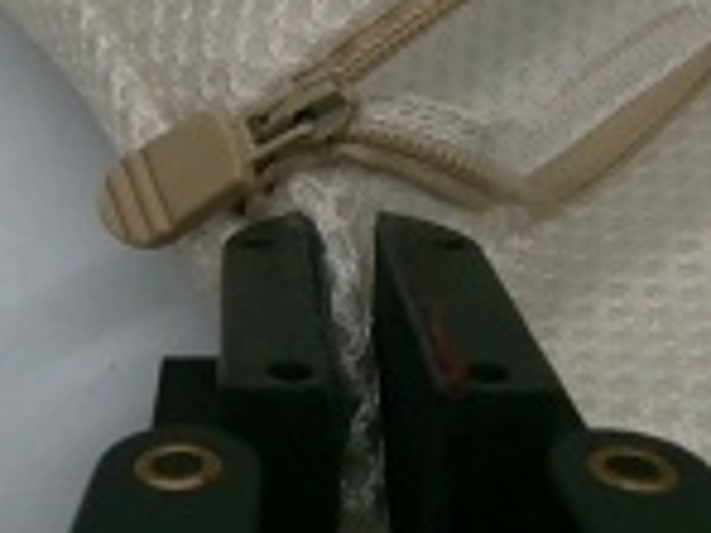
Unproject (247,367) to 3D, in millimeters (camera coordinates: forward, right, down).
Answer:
(80, -8, 8)

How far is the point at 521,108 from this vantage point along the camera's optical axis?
0.139 metres

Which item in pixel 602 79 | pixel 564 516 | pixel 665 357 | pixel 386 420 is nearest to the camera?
pixel 564 516

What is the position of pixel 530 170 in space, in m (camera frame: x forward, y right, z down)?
(0.133, 0.021, -0.012)

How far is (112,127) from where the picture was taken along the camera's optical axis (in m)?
0.123

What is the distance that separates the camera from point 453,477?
7.9cm

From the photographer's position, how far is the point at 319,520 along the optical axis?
7.9cm

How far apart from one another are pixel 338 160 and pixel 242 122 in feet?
0.040

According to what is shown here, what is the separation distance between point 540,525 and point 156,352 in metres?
0.062

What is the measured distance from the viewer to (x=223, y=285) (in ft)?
0.300

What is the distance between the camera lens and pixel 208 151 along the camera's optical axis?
0.107 meters

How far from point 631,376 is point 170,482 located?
0.203 ft

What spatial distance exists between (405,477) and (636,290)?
51mm

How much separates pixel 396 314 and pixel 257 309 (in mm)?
12

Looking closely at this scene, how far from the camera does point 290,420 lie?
3.08 inches

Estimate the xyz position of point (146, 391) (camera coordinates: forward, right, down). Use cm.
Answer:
(12.4, -2.5, 1.5)

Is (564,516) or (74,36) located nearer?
(564,516)

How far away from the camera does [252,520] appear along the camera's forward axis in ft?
0.217

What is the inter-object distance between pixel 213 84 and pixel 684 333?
0.059 m

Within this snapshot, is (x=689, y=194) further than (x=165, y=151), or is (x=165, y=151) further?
(x=689, y=194)

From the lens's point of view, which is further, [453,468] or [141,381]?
[141,381]

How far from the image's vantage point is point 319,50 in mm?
117

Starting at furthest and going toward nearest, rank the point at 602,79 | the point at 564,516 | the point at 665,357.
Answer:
the point at 602,79, the point at 665,357, the point at 564,516
